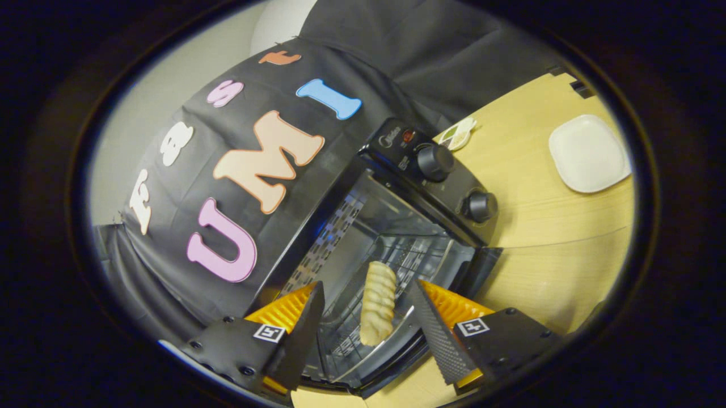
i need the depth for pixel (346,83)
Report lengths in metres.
about 0.653 m
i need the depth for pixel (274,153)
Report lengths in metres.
about 0.549 m
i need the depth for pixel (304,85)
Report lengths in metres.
about 0.592 m
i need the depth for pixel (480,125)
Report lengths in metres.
about 0.368 m
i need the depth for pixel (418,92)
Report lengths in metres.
about 0.706 m
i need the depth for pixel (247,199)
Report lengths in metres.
about 0.511 m
